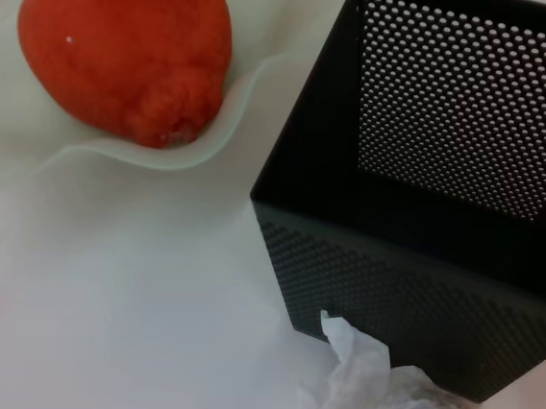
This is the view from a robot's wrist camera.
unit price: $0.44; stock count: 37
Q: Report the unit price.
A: $0.44
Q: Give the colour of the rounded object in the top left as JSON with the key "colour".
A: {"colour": "red"}
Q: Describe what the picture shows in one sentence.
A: A black mesh container stands on a white surface beside a crumpled white tissue, with a rounded red object on a pale wavy-edged dish nearby.
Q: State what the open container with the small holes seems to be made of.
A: Perforated black metal
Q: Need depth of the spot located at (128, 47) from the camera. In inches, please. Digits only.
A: 9
